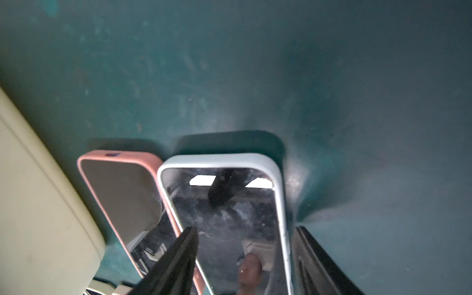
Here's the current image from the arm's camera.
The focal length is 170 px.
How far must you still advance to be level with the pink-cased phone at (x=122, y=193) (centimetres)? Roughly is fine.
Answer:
3 cm
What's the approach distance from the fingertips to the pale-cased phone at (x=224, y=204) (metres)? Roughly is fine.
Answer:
0.01 m
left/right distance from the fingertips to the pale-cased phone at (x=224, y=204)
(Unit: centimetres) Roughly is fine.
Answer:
1 cm left
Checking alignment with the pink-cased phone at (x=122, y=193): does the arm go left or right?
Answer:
left
